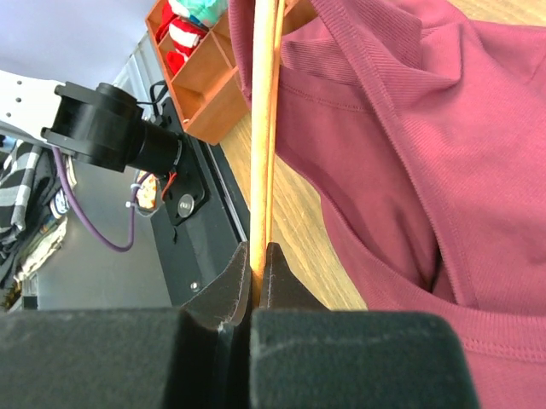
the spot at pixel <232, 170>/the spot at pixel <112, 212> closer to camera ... spot at pixel <232, 170>
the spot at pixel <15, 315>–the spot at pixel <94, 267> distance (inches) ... 23.1
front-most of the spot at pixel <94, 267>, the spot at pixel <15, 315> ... spot at pixel <15, 315>
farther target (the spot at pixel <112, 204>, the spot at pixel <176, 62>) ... spot at pixel <112, 204>
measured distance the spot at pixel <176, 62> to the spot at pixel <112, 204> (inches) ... 10.1
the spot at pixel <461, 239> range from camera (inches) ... 7.6
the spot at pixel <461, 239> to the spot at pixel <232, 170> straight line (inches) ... 10.3
